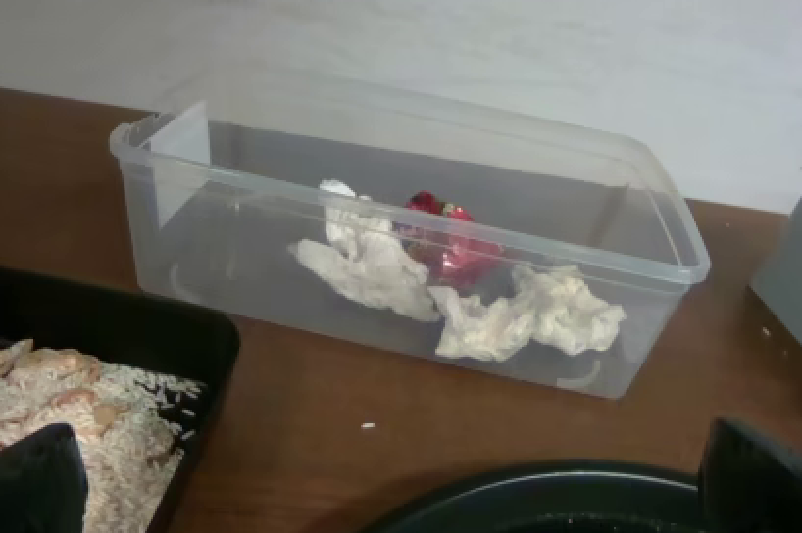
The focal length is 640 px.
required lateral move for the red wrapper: right
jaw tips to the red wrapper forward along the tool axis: 205mm
